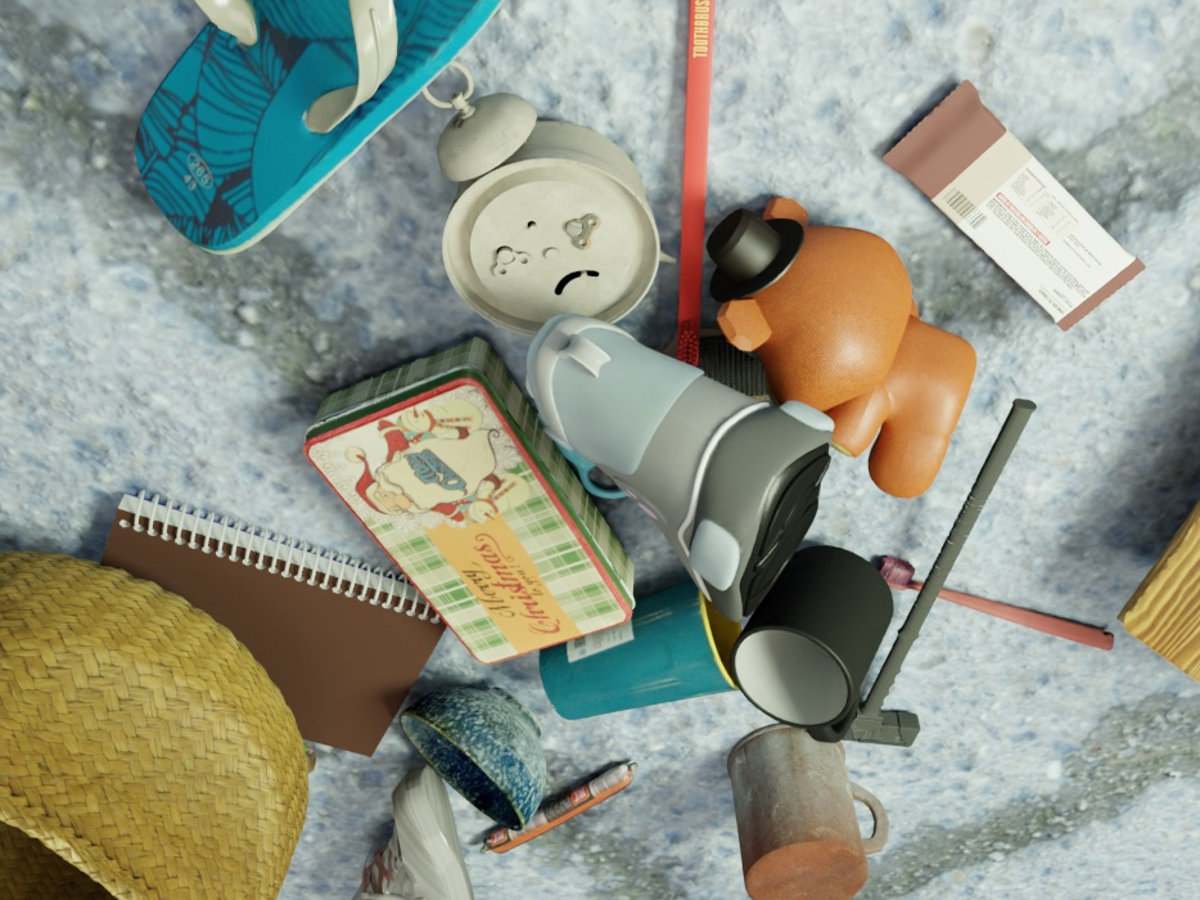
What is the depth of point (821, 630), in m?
0.702
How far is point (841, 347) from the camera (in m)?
0.561
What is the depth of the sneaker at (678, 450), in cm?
63.7
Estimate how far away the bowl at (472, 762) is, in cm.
80.6
